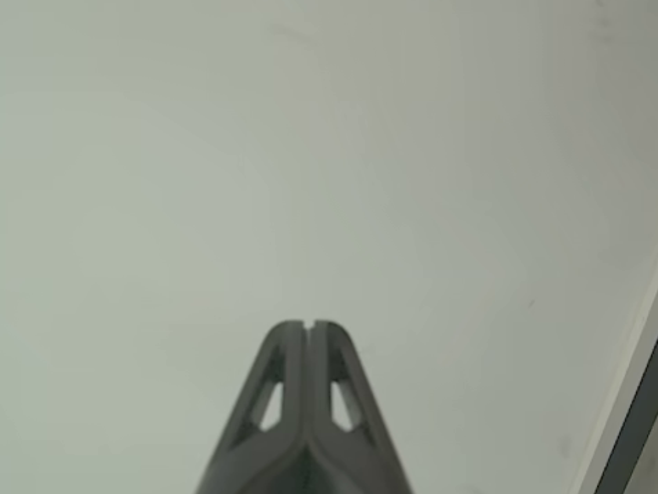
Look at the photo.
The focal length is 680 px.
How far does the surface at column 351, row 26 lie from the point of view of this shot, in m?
0.591 metres.
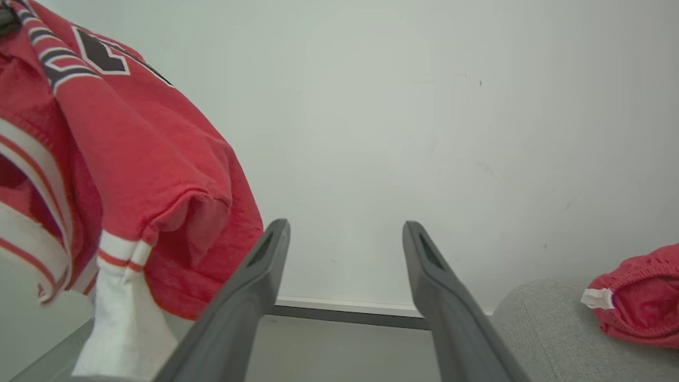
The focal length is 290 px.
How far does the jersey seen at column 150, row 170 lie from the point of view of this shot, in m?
0.156 metres.
